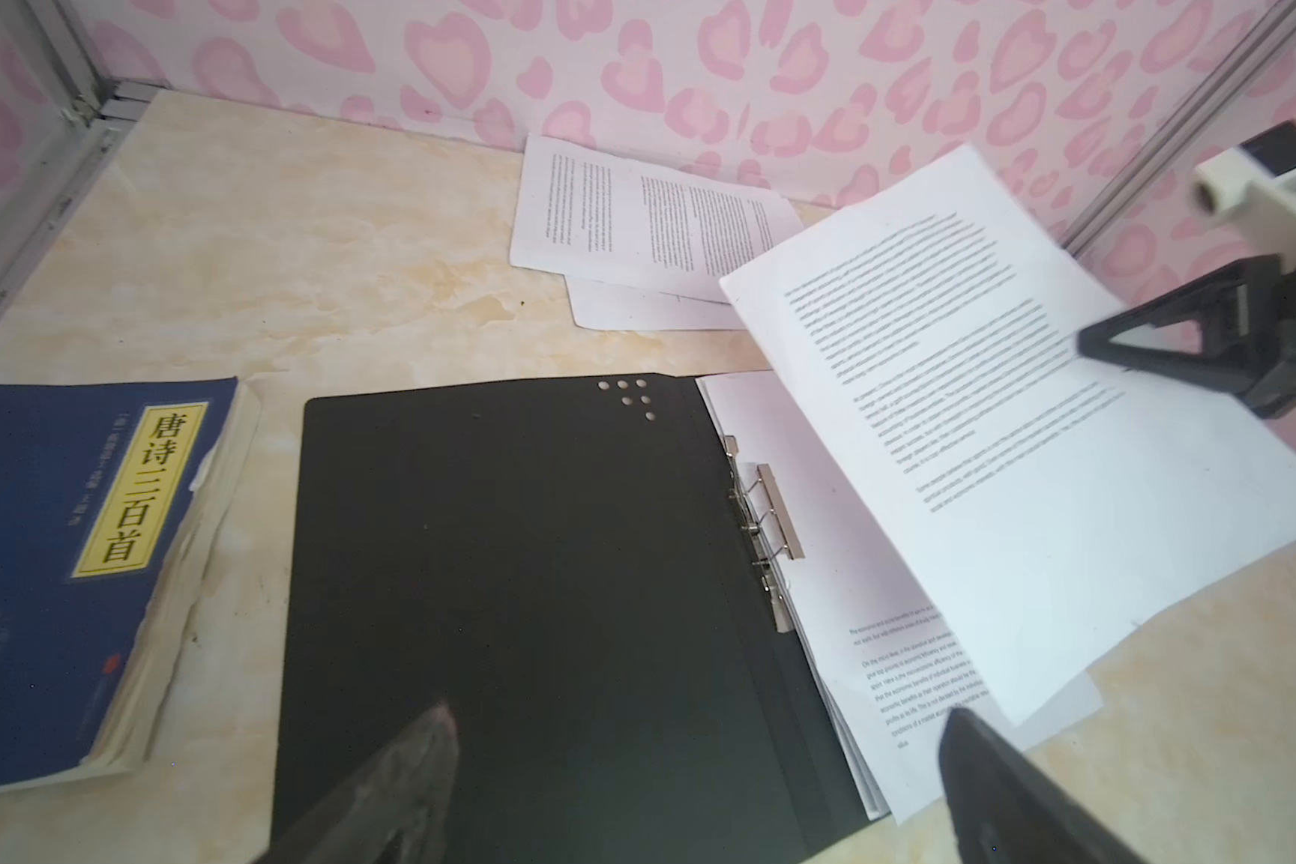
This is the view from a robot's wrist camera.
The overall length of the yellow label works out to 9 centimeters.
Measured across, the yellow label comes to 3 centimeters.
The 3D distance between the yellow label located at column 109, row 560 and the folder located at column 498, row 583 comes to 17 centimeters.
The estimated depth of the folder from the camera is 29 centimeters.
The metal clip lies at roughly 34 centimeters from the camera.
